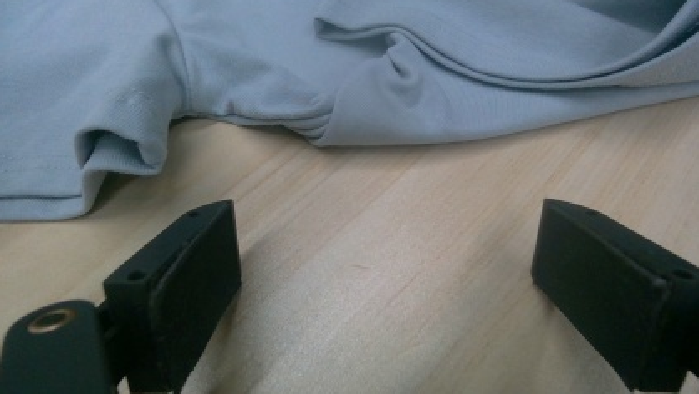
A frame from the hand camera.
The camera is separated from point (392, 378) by 0.085 m.
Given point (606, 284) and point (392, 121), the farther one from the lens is point (392, 121).
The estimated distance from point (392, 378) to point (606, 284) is 0.050 m.
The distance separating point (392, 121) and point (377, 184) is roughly 0.021 m.
